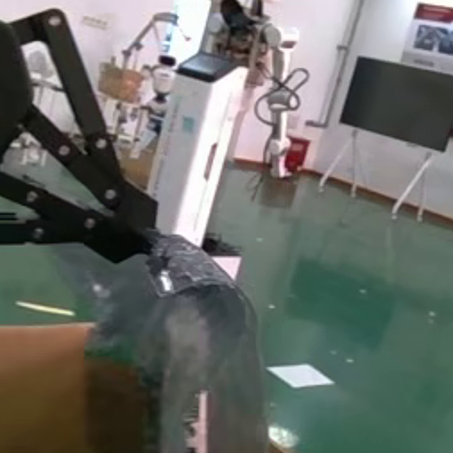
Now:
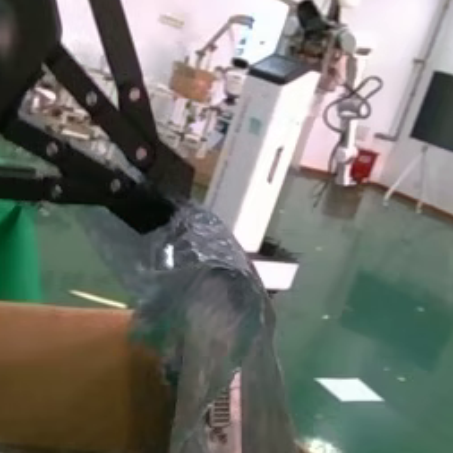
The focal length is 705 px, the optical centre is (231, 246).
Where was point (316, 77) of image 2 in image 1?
[244, 73]
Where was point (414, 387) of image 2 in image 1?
[362, 367]
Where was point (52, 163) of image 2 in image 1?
[31, 208]
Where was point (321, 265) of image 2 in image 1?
[262, 256]
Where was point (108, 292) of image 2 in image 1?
[52, 301]
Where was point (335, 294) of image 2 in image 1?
[280, 283]
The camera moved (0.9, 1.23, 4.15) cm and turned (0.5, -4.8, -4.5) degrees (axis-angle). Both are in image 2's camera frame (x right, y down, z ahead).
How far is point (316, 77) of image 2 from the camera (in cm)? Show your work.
Same point in image 1: (244, 73)
Lens distortion: small
Corrected for the turn = (244, 73) rotated by (-0.5, 4.8, 4.5) degrees = (317, 82)
Shift in y = 82 - 77 = 5 px, too small to triangulate
Depth ~ 318.2 cm
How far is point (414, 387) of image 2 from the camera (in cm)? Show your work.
Same point in image 1: (362, 367)
Lens distortion: small
Corrected for the turn = (362, 367) rotated by (-0.5, 4.8, 4.5) degrees = (414, 388)
Shift in y = 388 - 387 = 1 px, too small to triangulate
Depth ~ 310.6 cm
